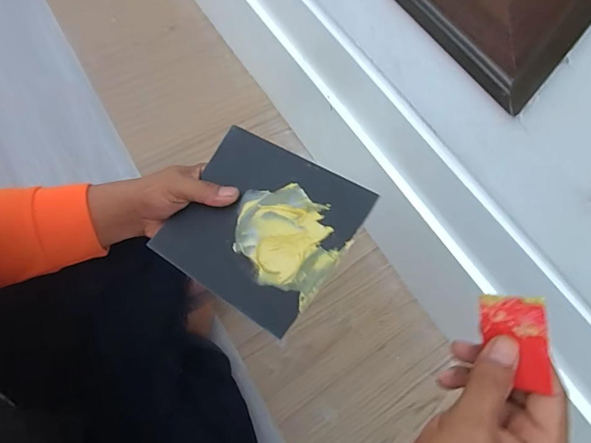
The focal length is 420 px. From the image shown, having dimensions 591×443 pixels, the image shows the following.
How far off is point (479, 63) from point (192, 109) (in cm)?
62.2

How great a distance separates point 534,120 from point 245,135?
0.268 meters

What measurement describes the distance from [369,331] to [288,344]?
137 mm

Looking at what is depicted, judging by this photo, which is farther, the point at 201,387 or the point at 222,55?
the point at 222,55

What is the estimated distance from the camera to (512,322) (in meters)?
0.274

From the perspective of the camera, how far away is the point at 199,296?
0.627 m

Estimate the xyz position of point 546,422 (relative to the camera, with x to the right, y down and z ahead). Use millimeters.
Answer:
(148, 119, 249)

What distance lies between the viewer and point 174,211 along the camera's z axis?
1.348ft

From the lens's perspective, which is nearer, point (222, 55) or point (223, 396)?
point (223, 396)

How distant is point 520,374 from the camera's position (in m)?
0.268

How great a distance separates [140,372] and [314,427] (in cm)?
27.8

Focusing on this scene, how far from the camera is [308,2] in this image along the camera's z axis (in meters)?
0.599

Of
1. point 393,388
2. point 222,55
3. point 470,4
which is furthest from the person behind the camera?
point 222,55

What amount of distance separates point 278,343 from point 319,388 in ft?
0.305

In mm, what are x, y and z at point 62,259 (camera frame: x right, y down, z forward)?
(-245, 40, 437)

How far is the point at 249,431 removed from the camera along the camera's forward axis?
0.489 m

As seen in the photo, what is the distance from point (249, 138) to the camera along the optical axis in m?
0.426

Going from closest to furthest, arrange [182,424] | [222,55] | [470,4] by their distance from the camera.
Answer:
1. [470,4]
2. [182,424]
3. [222,55]

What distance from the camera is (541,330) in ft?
0.852

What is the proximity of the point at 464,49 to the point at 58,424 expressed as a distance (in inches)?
22.61

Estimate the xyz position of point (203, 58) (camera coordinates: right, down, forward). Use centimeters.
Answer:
(-19.9, -35.3, 90.2)

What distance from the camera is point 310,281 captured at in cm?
36.2

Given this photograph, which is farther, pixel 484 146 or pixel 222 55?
pixel 222 55
